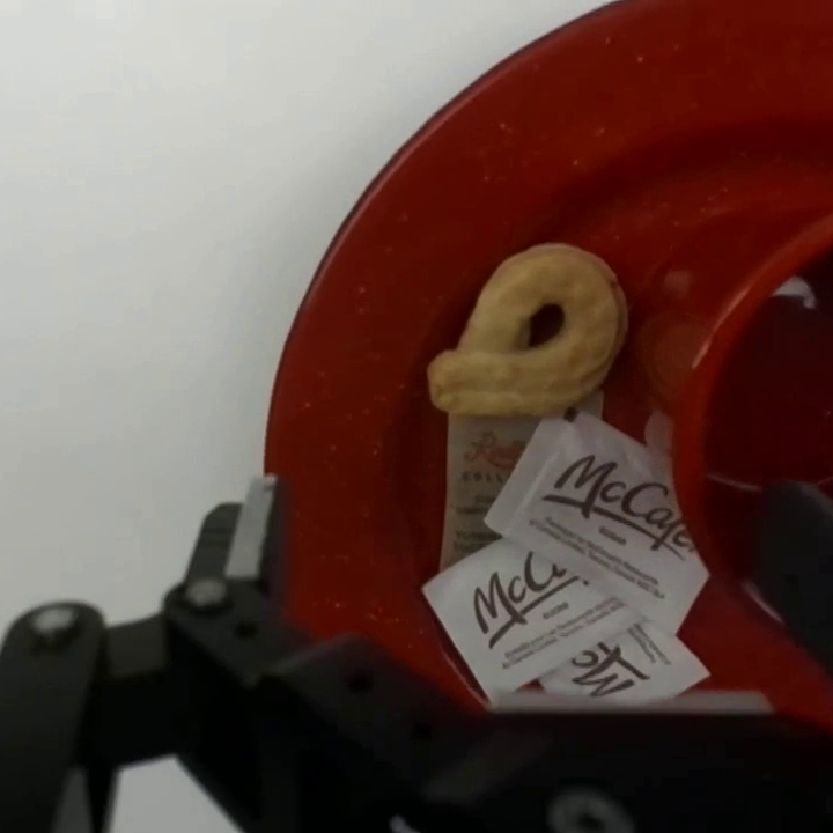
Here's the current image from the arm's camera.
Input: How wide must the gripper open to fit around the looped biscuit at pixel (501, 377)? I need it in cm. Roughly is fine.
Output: To grasp the looped biscuit at pixel (501, 377), the gripper must open about 4 centimeters.
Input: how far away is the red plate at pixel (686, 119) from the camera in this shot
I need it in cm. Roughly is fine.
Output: The red plate at pixel (686, 119) appears at a camera distance of 21 centimeters.
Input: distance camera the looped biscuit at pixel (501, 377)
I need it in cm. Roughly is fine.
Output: From the viewpoint of this photo, the looped biscuit at pixel (501, 377) is 22 centimeters away.
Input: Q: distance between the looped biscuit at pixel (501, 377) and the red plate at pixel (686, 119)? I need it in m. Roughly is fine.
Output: The looped biscuit at pixel (501, 377) and the red plate at pixel (686, 119) are 0.08 meters apart.
